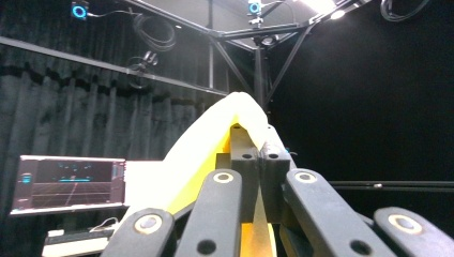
the lit screen at (70, 185) width (real): 0.34 m.
distance from camera to the lit screen at (70, 185): 1.51 m.
